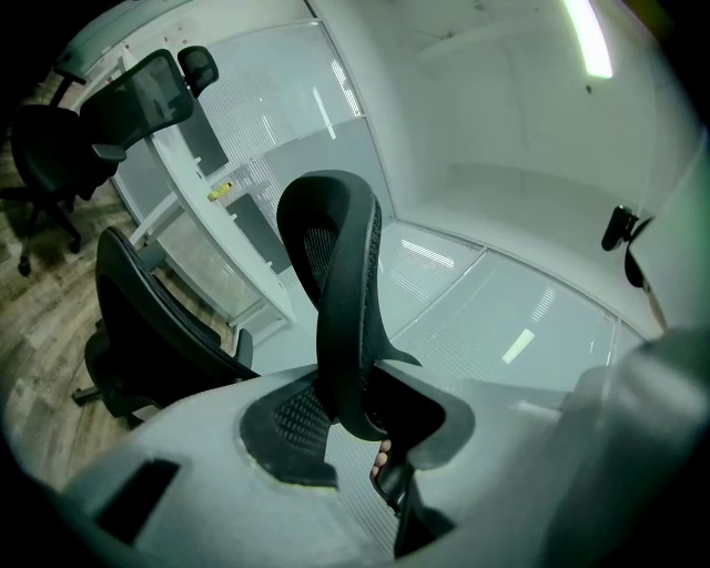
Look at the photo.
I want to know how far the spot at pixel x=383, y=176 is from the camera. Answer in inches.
approximately 71.5 inches

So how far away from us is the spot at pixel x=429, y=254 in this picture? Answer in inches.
approximately 58.5 inches

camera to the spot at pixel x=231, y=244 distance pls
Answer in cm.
approximately 96.4 centimeters

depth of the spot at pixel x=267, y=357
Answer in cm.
approximately 122.1 centimeters

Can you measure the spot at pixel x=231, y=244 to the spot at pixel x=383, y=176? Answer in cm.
approximately 177.3 centimeters

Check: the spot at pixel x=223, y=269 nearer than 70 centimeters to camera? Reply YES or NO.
NO

